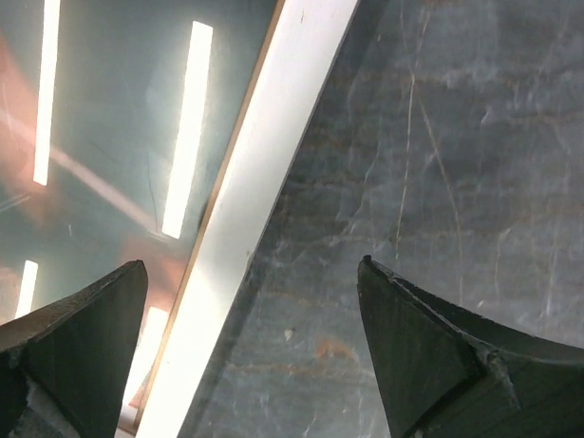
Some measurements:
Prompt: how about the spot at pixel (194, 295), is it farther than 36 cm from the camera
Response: no

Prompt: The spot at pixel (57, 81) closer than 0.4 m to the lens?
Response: yes

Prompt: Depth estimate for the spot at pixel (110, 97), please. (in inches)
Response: roughly 6.4 in

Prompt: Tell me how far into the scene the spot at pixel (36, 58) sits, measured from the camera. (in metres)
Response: roughly 0.161 m

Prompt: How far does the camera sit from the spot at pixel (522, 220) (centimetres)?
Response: roughly 15.8 cm

